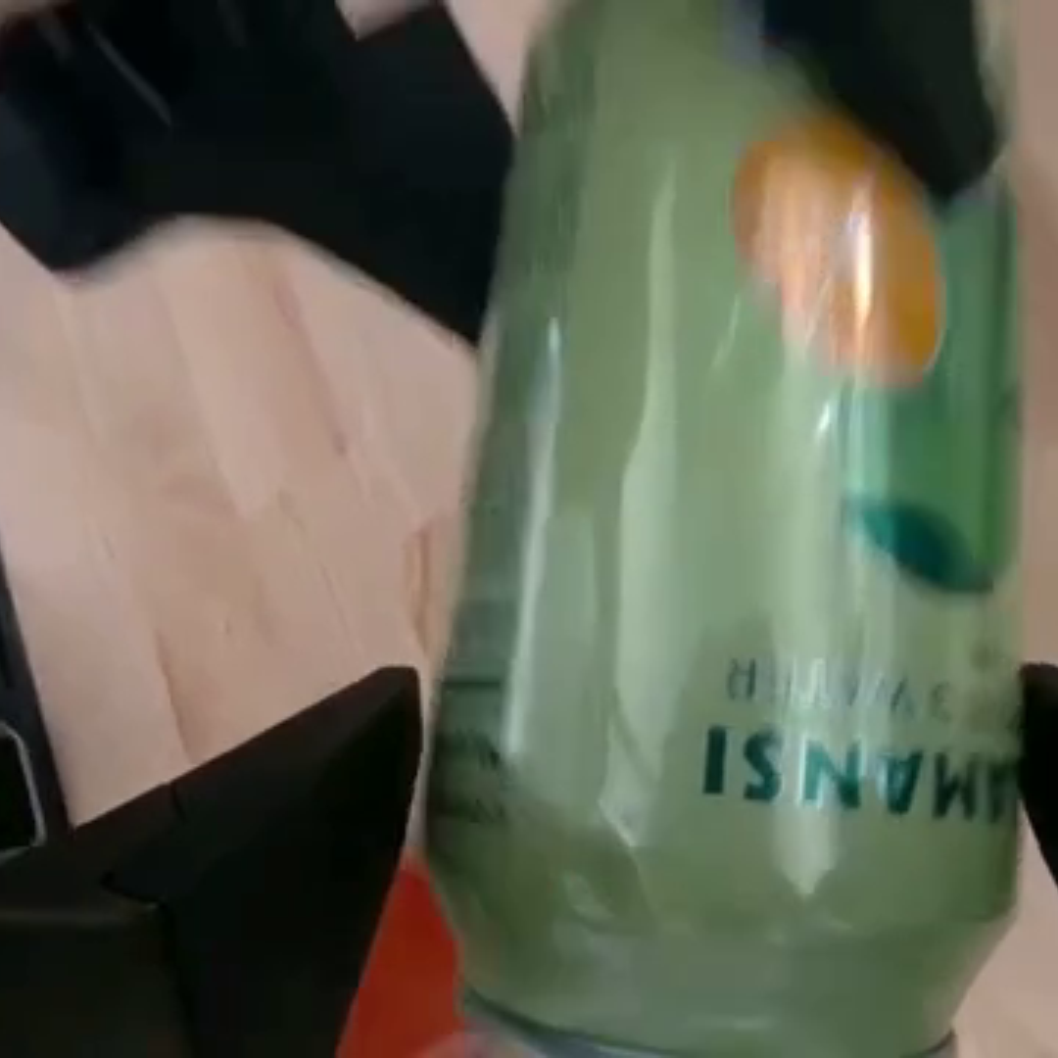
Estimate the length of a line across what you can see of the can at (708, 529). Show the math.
Actual size ≈ 5.5 cm
Edge pixels: (468, 529), (1015, 529)
Size in the image = 1015 - 468 = 547 px
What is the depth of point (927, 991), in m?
0.084
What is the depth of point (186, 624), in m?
0.288
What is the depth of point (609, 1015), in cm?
8.0
